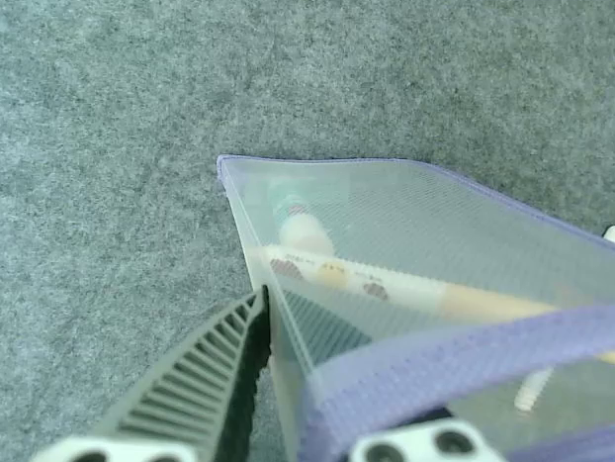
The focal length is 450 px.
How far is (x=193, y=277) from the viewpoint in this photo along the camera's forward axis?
0.760 ft

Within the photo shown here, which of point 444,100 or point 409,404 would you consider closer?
point 409,404

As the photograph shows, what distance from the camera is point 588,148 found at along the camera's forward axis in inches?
10.63

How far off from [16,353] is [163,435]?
0.178m

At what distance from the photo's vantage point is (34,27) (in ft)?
0.697

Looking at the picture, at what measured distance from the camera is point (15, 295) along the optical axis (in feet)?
0.710

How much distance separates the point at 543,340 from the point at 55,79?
230 millimetres

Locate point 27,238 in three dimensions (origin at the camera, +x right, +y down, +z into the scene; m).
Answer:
(-0.135, 0.004, 0.216)

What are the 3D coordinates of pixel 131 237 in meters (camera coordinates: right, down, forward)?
(-0.089, 0.003, 0.225)

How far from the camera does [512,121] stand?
25.9 cm

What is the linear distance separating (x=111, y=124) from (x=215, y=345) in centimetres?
15.8

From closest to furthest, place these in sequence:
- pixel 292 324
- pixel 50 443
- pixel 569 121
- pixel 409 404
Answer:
pixel 409 404
pixel 292 324
pixel 50 443
pixel 569 121

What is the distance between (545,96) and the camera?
0.857ft

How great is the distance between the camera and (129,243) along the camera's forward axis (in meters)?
0.225

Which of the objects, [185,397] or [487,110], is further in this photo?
[487,110]

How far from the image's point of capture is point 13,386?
217 millimetres

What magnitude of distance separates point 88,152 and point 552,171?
0.257 meters
